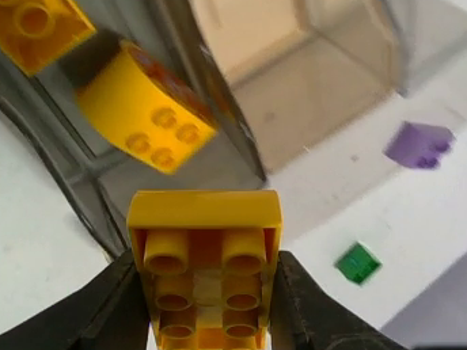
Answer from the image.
Query: Looking at the picture, would you say the light purple lego seen at column 417, row 148 is left or right of the orange-yellow lego seen at column 205, row 247?
a. left
b. right
Result: b.
Query: Would you say the light purple lego seen at column 417, row 148 is closer to the viewer than the orange-yellow lego seen at column 205, row 247, or farther from the viewer?
a. closer
b. farther
Result: b.
Query: If the orange-yellow lego seen at column 205, row 247 were slid to the light purple lego seen at column 417, row 148, which way would it move in the image, down or up?
a. up
b. down
Result: a.
